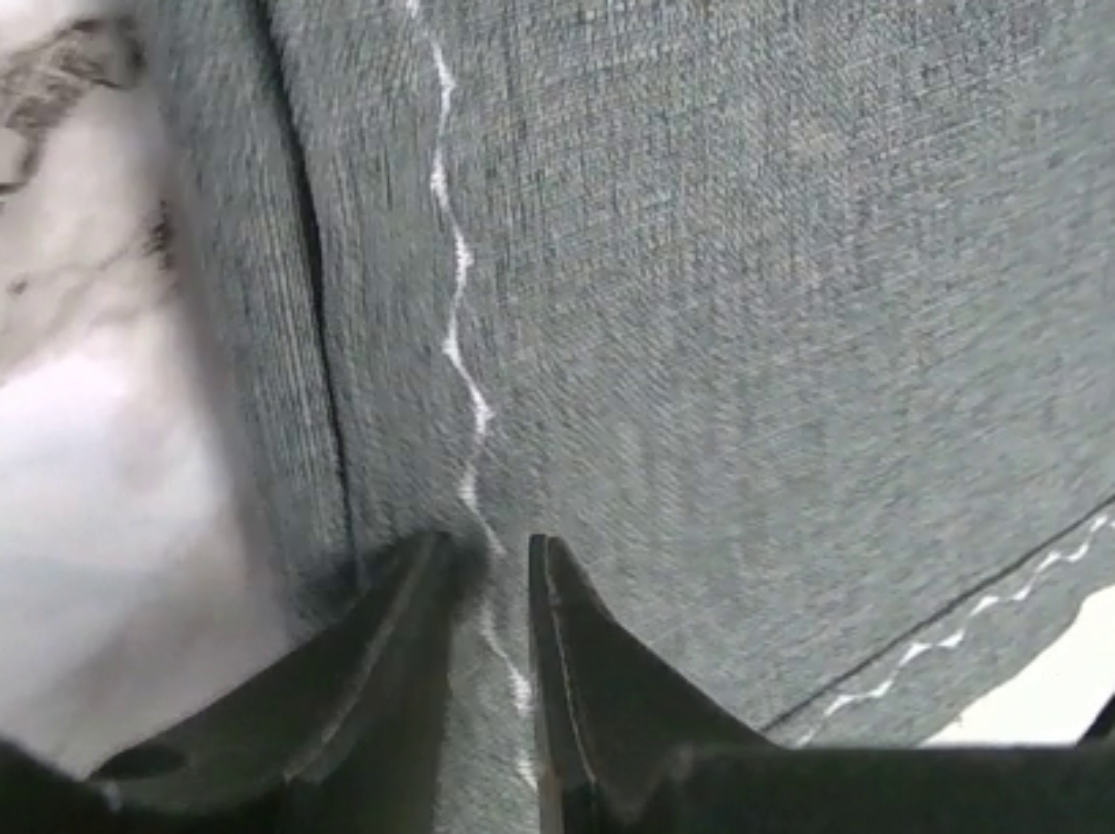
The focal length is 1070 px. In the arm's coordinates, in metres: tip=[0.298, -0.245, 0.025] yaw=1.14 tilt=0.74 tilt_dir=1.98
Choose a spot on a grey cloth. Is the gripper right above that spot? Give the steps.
Grey cloth: pixel (745, 167)
Spot straight below the gripper: (458, 542)
Offset right in the image ~ 0.051 m
Offset up in the image ~ 0.050 m
Image right, in the arm's axes = (cos(yaw), sin(yaw)) = (cos(1.14), sin(1.14)) = (0.418, 0.909)
Image up, in the arm's axes = (-sin(yaw), cos(yaw)) = (-0.909, 0.418)
Move = offset right * image right + offset up * image up = 0.051 * (0.418, 0.909) + 0.050 * (-0.909, 0.418) = (-0.024, 0.067) m
Goal = tip + move = (0.298, -0.245) + (-0.024, 0.067) = (0.274, -0.178) m
Distance to move = sqrt((-0.024)**2 + 0.067**2) = 0.071 m
Lined up (within 0.02 m)? 0.071 >= 0.02, so no
